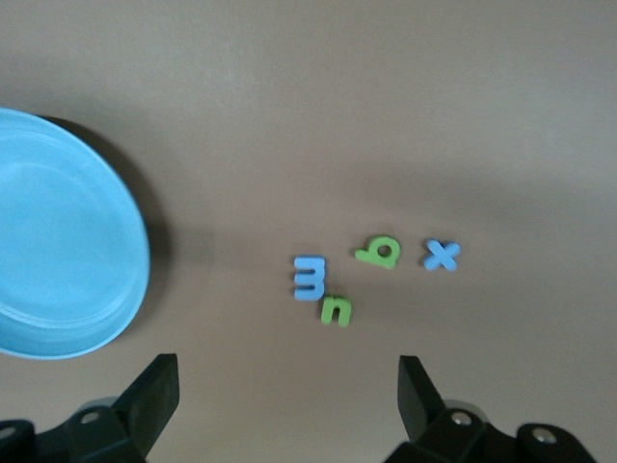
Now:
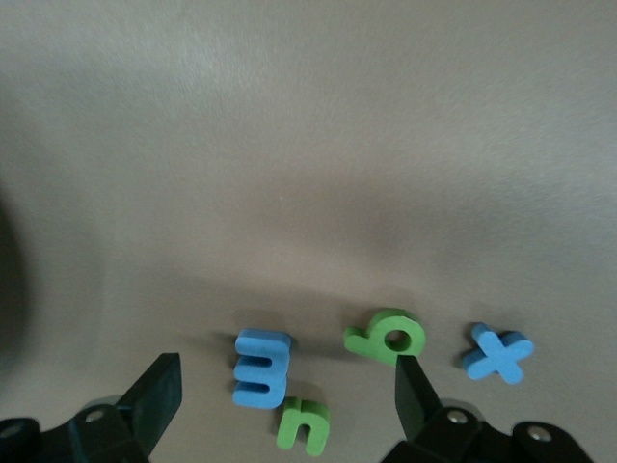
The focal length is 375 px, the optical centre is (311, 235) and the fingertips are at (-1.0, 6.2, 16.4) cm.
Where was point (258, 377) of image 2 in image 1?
[308, 281]
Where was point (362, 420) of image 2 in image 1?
[370, 302]
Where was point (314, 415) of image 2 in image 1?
[342, 300]
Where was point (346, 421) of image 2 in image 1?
[360, 301]
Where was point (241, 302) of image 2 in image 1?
[295, 239]
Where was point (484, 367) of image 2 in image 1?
[434, 262]
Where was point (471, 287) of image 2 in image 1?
[423, 218]
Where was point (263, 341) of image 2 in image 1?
[309, 260]
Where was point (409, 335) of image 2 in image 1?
[390, 248]
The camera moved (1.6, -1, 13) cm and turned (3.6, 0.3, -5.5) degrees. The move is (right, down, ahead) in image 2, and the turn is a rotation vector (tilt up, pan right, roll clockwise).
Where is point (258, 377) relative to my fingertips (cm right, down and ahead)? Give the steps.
Match in image 1: (308, 281)
Lens distortion: small
With the camera's turn undone = (308, 281) rotated by (-3.6, -0.3, 5.5) degrees = (300, 305)
Disparity in y = 305 - 377 = -72 px
Pixels from centre = 305 - 235 = 70 px
Depth = (focal length * move down - pixels from centre * move ahead) / disparity = (375 * (-1) - 70 * 13) / (-72) = (-375 - 910) / (-72) = -1285 / (-72) = 17.8 cm
Right of the camera = (x - centre x) * depth / focal length = (258 - 311) * 17.8 / 375 = -2.5 cm
Down from the camera = (y - centre y) * depth / focal length = (377 - 235) * 17.8 / 375 = 6.7 cm
From the fingertips = (right, down, depth) - fingertips = (-2.5, 6.7, 17.8) - (-1.0, 6.2, 16.4) = (-1.5, 0.5, 1.4) cm
Is that point where the fingertips would close? maybe
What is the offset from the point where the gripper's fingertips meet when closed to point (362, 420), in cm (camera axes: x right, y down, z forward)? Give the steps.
Match in image 1: (370, 302)
Lens distortion: small
With the camera's turn undone = (370, 302) rotated by (-3.6, -0.3, 5.5) degrees = (361, 332)
Disparity in y = 332 - 420 = -88 px
Pixels from centre = 332 - 235 = 97 px
Depth = (focal length * move down - pixels from centre * move ahead) / disparity = (375 * (-1) - 97 * 13) / (-88) = (-375 - 1261) / (-88) = -1636 / (-88) = 18.6 cm
Right of the camera = (x - centre x) * depth / focal length = (362 - 311) * 18.6 / 375 = 2.5 cm
Down from the camera = (y - centre y) * depth / focal length = (420 - 235) * 18.6 / 375 = 9.2 cm
From the fingertips = (right, down, depth) - fingertips = (2.5, 9.2, 18.6) - (-1.0, 6.2, 16.4) = (3.5, 3.0, 2.2) cm
Is that point where the fingertips would close? no
